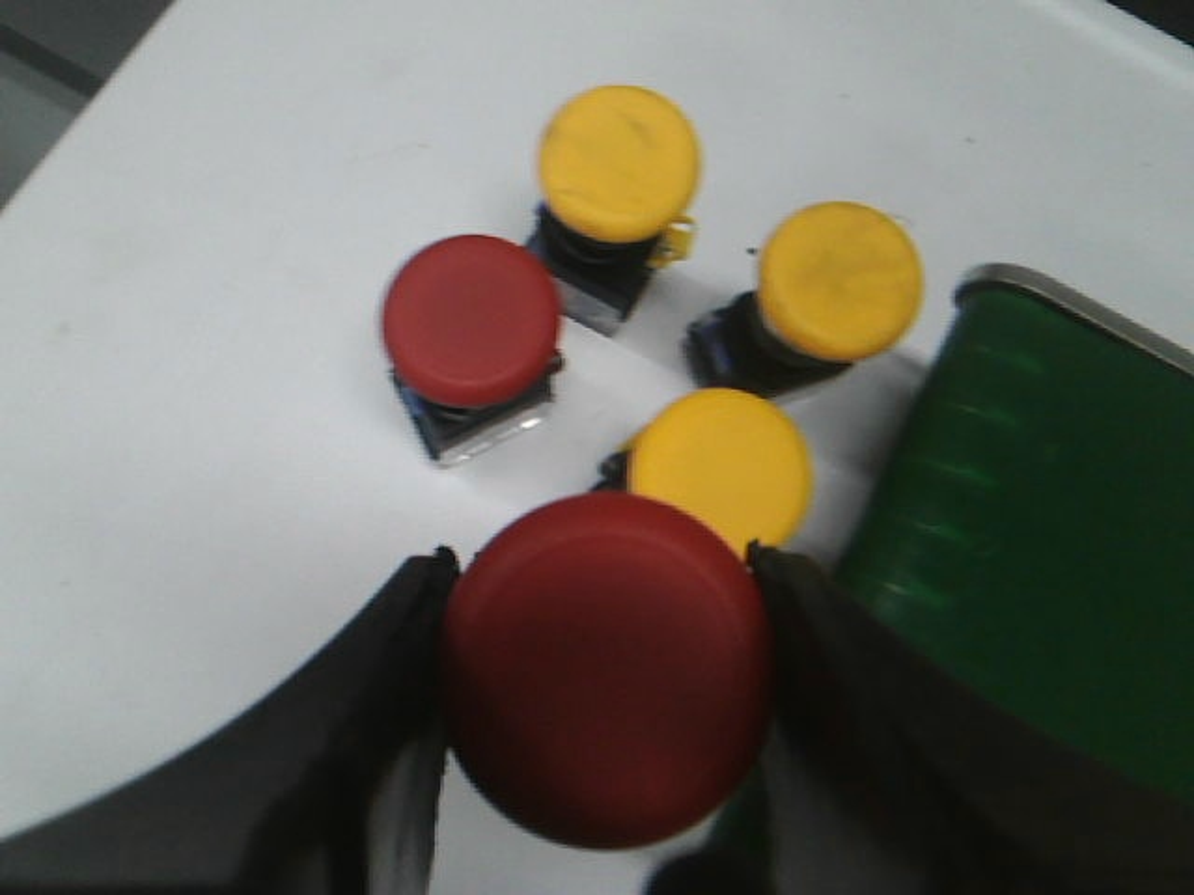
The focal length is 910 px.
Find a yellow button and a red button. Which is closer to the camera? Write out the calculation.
Yellow button: pixel (620, 153), depth ≈ 20.7 cm
Red button: pixel (607, 634), depth ≈ 10.3 cm
Comparison: 10.3 < 20.7
Answer: red button
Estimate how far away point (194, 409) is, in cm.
25.4
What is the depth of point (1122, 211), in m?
0.306
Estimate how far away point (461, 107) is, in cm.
28.7
